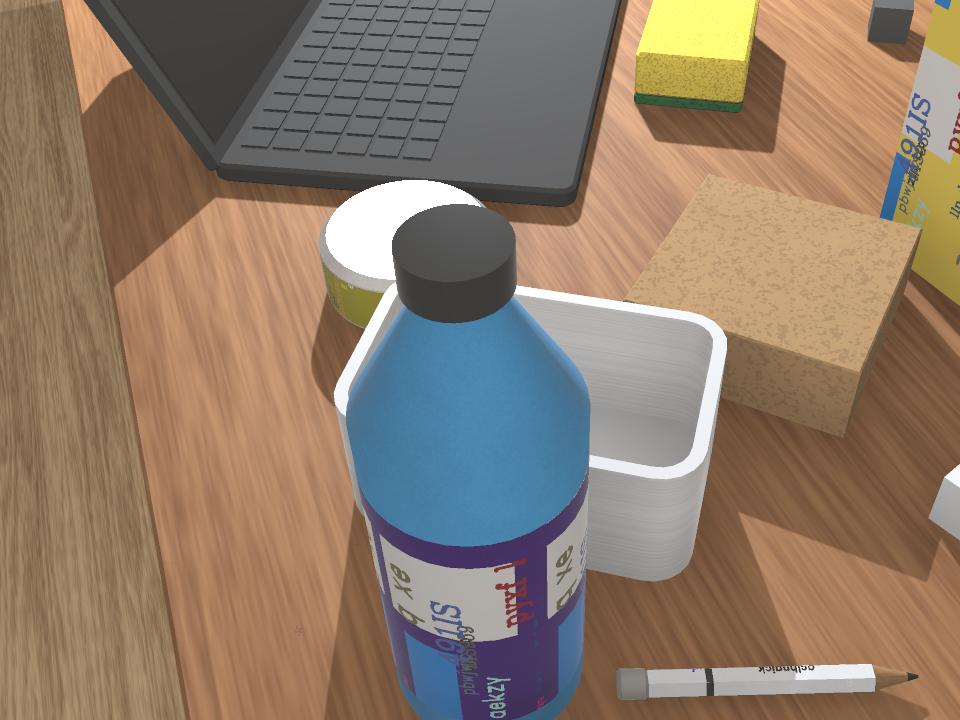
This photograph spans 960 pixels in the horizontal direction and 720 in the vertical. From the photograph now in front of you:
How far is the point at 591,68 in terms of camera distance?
2.173 feet

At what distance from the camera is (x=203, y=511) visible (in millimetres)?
451

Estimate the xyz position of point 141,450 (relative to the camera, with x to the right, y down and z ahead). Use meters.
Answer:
(-0.148, 0.040, 0.477)

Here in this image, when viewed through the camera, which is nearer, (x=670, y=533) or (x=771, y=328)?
(x=670, y=533)

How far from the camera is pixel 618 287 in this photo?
21.13 inches

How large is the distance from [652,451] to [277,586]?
0.532ft

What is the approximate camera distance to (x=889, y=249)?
0.486 metres

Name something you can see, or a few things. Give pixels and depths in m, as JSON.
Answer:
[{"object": "bottle", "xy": [474, 479], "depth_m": 0.278}, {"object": "pencil", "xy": [756, 680], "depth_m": 0.374}]

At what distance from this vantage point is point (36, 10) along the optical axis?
2.410 metres

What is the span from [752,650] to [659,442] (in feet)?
0.327

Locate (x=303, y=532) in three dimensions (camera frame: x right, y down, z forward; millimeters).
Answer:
(-71, 69, 440)

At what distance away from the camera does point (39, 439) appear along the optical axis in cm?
149.3

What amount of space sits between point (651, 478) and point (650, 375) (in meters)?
0.089

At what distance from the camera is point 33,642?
1265 mm

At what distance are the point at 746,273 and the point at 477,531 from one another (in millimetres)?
239

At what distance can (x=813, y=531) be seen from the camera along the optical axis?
0.428m

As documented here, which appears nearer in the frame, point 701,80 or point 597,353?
point 597,353
